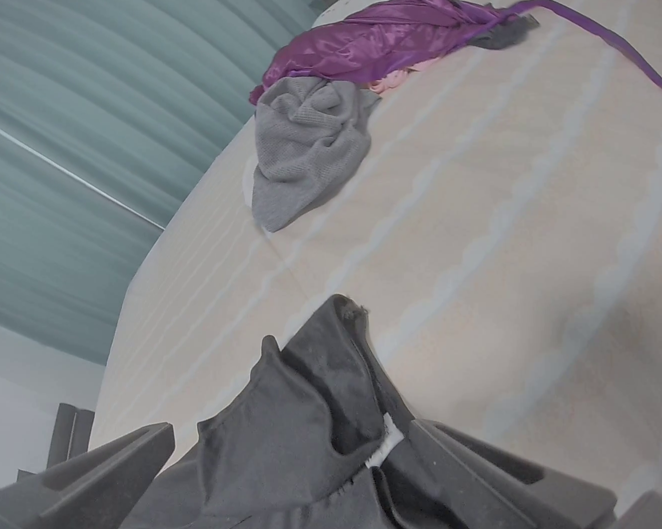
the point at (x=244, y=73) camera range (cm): 118.6
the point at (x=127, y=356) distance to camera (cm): 56.7
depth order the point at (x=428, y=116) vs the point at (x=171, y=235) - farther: point at (x=171, y=235)
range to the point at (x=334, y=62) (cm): 31.8
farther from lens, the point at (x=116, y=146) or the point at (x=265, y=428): point at (x=116, y=146)
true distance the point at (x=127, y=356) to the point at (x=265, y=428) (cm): 68.3
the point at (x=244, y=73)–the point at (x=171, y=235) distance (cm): 97.6
